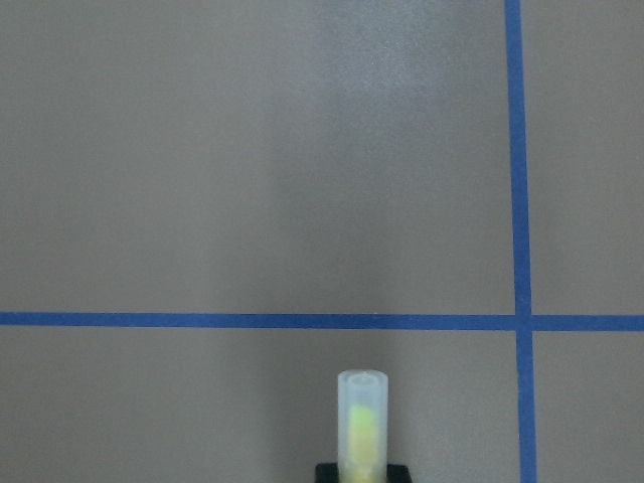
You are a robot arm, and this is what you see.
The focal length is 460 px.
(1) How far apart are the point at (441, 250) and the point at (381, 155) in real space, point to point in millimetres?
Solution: 75 mm.
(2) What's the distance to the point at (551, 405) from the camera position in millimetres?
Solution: 292 mm.
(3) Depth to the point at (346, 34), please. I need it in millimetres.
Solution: 321 mm.
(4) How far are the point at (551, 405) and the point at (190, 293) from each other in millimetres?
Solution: 250 mm.
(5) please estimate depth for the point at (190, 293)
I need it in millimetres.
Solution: 330 mm.
